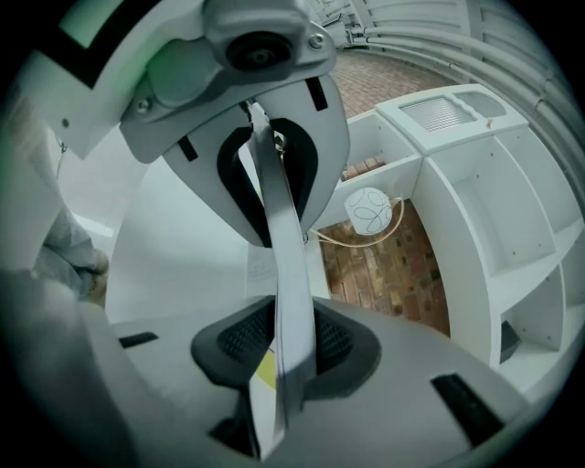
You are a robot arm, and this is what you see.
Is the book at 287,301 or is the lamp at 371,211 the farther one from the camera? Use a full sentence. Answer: Of the book at 287,301 and the lamp at 371,211, the camera is farther from the lamp.
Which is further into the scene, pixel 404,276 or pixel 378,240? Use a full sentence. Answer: Of pixel 404,276 and pixel 378,240, the more distant from the viewpoint is pixel 378,240.
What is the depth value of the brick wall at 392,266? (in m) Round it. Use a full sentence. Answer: Along the camera's viewing axis, the brick wall at 392,266 is 0.46 m out.
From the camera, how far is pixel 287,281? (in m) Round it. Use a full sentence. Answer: The camera is separated from pixel 287,281 by 0.07 m.
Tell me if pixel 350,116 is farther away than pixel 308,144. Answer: Yes.
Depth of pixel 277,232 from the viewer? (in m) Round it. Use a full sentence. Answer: The scene depth at pixel 277,232 is 0.08 m.
